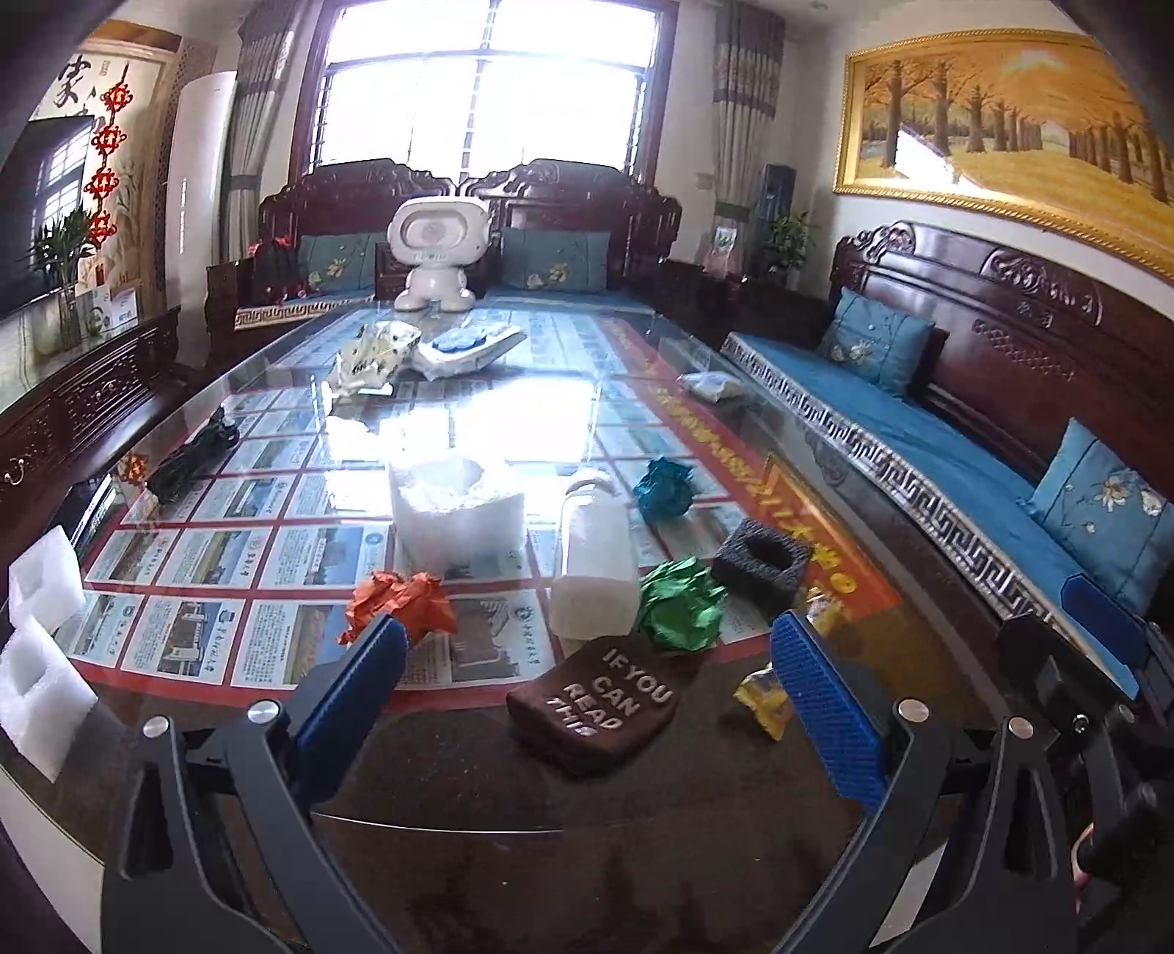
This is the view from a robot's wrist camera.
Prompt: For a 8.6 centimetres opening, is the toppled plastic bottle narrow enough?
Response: yes

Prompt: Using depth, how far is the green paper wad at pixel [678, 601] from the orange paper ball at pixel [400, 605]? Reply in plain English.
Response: The vector from the green paper wad to the orange paper ball has a length of 16.0 centimetres.

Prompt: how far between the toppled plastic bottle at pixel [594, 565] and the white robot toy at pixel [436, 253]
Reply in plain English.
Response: The distance from the toppled plastic bottle to the white robot toy is 101.1 centimetres.

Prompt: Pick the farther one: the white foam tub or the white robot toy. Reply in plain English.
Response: Between the white foam tub and the white robot toy, the one lying at greater depth is the white robot toy.

